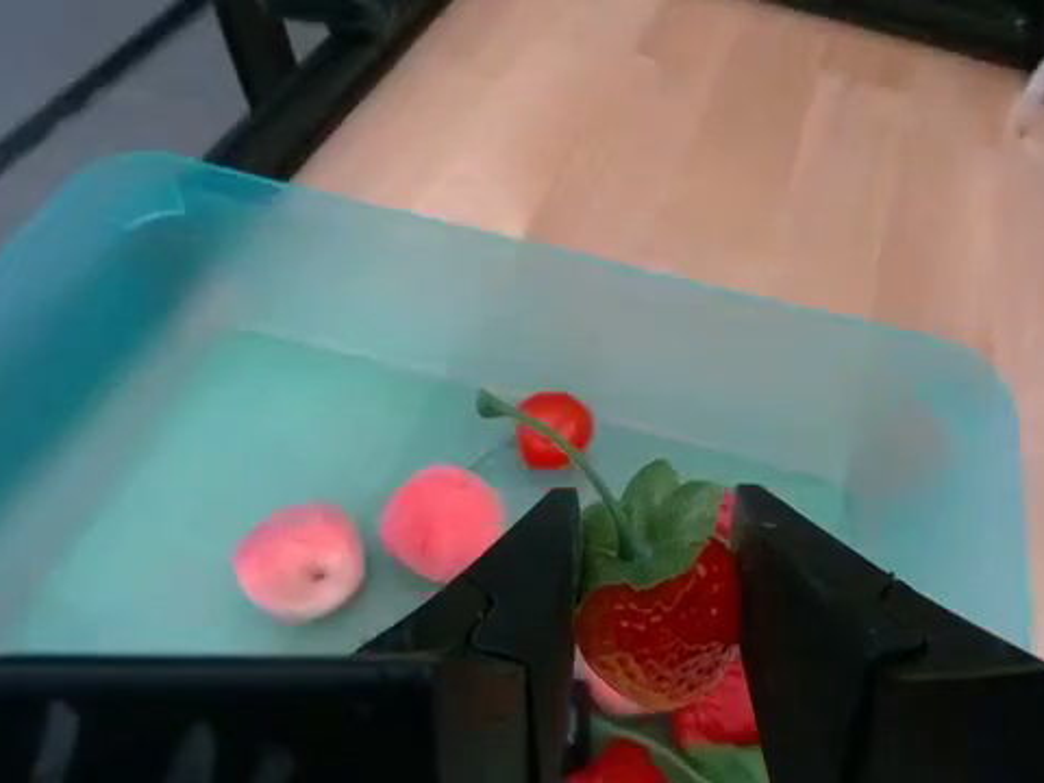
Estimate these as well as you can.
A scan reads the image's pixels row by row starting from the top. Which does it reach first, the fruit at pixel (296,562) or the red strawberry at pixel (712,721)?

the fruit

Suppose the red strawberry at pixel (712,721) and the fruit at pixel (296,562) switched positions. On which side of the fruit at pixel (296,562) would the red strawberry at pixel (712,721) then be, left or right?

left

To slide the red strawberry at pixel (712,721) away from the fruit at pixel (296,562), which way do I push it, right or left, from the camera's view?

right

